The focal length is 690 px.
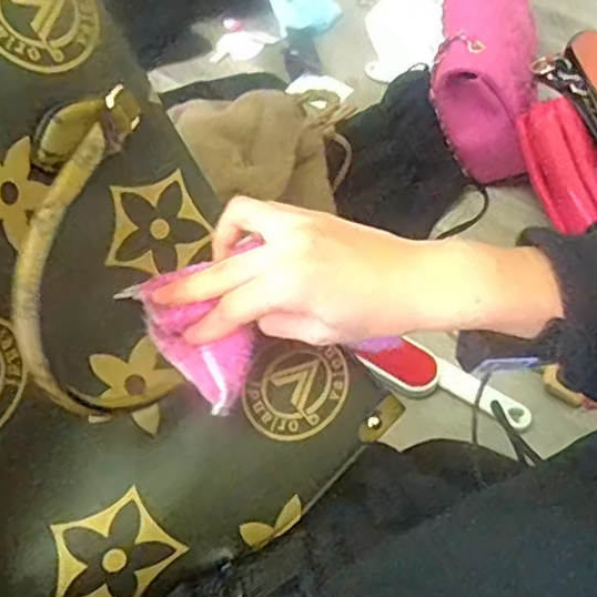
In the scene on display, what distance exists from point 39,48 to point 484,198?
2.041ft

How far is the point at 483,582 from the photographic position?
0.919 ft

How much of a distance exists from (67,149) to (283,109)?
1.439 feet

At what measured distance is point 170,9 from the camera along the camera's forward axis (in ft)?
3.532

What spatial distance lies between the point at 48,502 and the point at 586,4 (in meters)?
1.075

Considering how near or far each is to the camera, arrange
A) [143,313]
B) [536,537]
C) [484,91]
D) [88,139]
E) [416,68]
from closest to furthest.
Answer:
[536,537] → [88,139] → [143,313] → [484,91] → [416,68]

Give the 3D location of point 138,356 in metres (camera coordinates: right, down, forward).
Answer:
(-0.092, 0.033, 0.405)

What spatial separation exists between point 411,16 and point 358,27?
0.262 feet

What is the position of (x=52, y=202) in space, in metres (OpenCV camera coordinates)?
(-0.116, -0.046, 0.332)

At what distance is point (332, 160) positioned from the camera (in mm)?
795

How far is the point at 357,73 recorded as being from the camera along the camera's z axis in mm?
988

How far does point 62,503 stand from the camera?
392 millimetres

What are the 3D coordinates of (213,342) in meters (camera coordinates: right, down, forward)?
(-0.047, 0.024, 0.386)

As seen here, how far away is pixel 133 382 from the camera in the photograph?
1.318 ft

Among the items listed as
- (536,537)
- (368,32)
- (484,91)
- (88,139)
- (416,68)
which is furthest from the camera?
(368,32)

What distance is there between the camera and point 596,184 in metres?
0.715

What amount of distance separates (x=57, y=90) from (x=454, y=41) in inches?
20.03

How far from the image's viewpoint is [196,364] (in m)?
0.392

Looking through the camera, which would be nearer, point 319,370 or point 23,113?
point 23,113

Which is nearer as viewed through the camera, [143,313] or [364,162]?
[143,313]

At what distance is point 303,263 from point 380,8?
0.812 m

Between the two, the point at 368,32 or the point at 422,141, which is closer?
the point at 422,141

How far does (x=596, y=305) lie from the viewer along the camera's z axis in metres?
0.358
